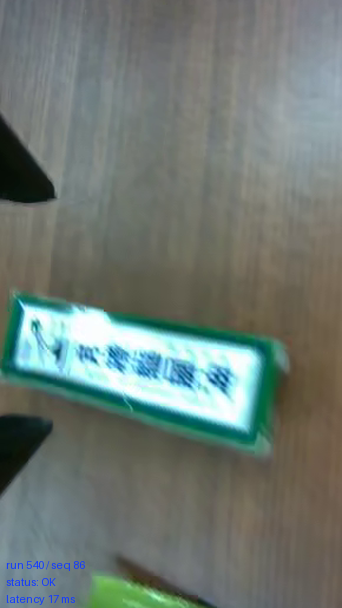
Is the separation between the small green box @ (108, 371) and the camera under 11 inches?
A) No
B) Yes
B) Yes
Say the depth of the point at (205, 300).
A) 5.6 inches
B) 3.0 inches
A) 5.6 inches
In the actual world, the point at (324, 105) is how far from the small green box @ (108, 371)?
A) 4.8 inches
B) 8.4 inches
A) 4.8 inches
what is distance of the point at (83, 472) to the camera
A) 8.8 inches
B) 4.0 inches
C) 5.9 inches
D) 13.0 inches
C) 5.9 inches
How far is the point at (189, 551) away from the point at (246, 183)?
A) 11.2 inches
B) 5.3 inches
B) 5.3 inches
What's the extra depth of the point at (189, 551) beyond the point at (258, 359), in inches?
0.9 inches
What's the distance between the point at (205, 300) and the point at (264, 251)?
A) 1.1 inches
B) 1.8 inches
A) 1.1 inches
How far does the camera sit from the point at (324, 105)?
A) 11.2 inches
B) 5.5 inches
B) 5.5 inches
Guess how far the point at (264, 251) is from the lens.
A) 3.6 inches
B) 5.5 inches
B) 5.5 inches
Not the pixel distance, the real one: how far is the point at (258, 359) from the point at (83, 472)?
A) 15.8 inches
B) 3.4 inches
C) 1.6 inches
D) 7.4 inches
B) 3.4 inches
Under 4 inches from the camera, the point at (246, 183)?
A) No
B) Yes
A) No
